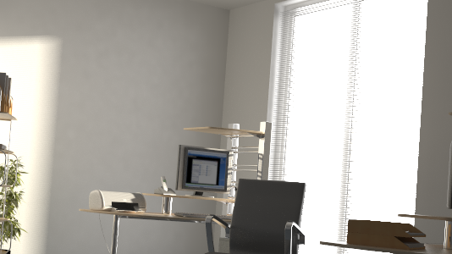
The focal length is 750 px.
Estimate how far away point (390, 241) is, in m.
3.574
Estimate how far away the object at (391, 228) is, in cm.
360.6
